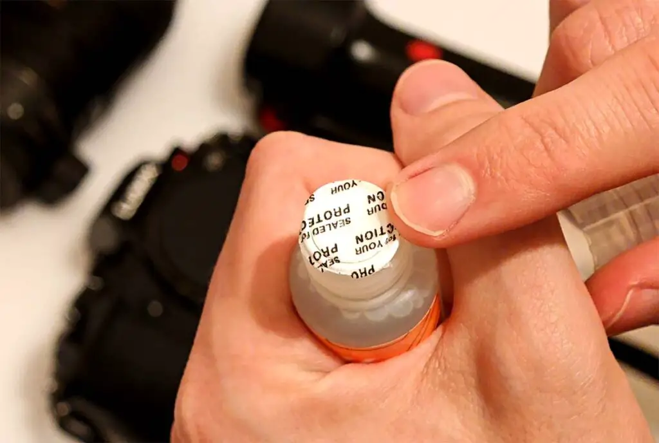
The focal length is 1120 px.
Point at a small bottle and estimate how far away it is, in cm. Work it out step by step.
Location: (361, 275)
Opposite edges: (323, 186), (396, 355)
Size in pixels = √((396 - 323)² + (355 - 186)²) = 184 px
Actual size ≈ 3.5 cm
Depth = focal length · actual size / size in pixels = 1120 · 3.5 / 184 = 21.3 cm
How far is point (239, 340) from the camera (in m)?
0.25
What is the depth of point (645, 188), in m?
0.26
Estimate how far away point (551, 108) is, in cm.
21.5
